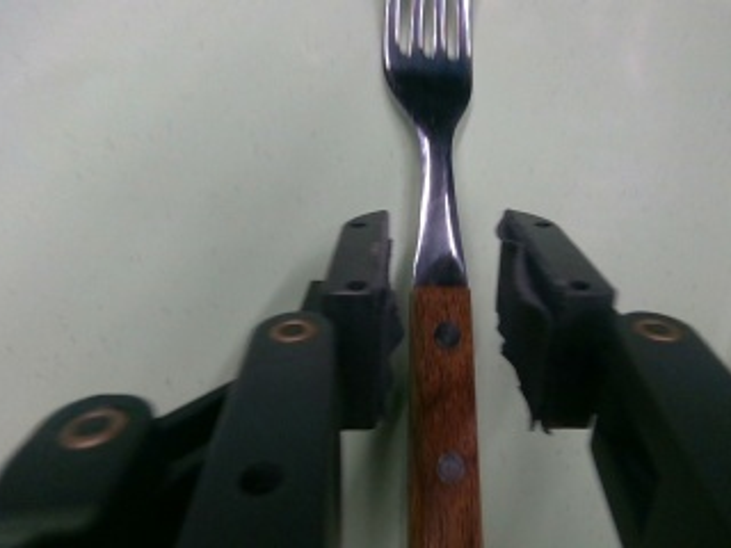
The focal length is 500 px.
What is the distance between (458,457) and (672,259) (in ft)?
0.282

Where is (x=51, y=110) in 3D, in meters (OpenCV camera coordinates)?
(-0.073, -0.038, 0.122)

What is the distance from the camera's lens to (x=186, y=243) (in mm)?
117

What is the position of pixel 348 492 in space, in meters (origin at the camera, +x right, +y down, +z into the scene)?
(-0.003, 0.047, 0.106)

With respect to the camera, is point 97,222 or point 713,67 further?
point 713,67

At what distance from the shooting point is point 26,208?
0.116 m

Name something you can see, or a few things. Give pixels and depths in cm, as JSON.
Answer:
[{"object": "fork", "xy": [442, 297], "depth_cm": 10.1}]

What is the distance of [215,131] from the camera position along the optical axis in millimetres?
124

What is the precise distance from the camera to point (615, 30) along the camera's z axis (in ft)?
0.476

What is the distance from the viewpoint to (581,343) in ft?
0.245

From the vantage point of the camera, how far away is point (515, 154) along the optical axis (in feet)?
0.430

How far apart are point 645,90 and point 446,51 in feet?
0.202

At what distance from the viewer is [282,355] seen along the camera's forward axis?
0.065m

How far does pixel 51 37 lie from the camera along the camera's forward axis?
12.6cm

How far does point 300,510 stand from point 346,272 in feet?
0.139

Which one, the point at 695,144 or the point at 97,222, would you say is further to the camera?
the point at 695,144

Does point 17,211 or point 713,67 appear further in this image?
point 713,67

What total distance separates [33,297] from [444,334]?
87mm
